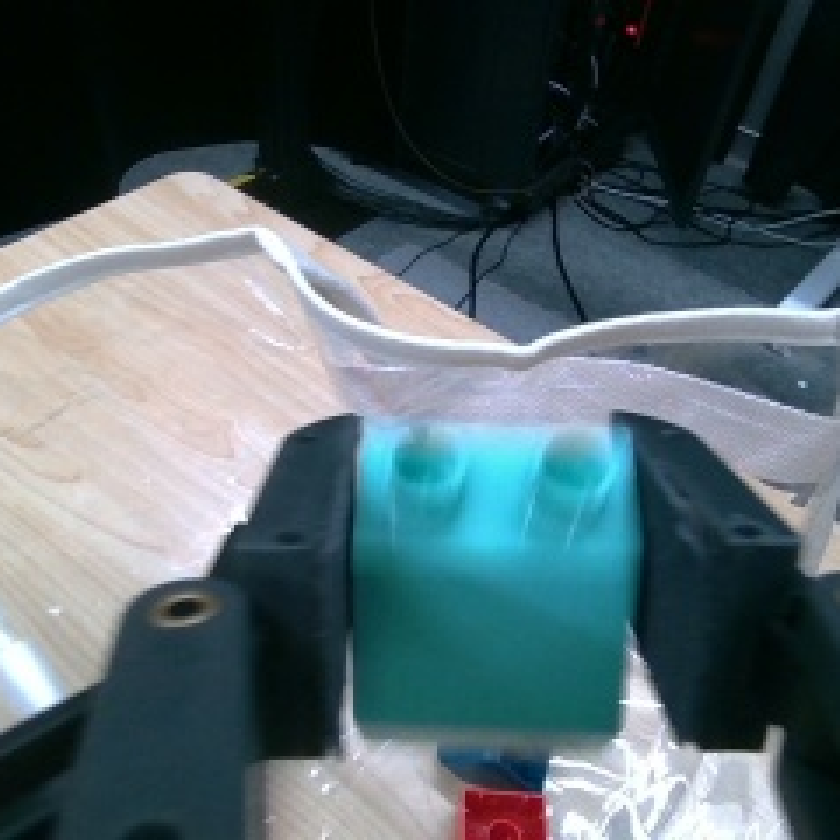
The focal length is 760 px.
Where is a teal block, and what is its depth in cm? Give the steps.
Position in the image: (498, 509)
Edges: (497, 428), (497, 740)
Span in pixels = 740 - 428 = 312 px
True span ≈ 3.7 cm
Distance from the camera = focal length * true span / span in pixels = 760 * 3.7 / 312 = 9.0 cm
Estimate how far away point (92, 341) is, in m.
0.453
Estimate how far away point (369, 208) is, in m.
1.683
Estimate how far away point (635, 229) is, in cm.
176.9
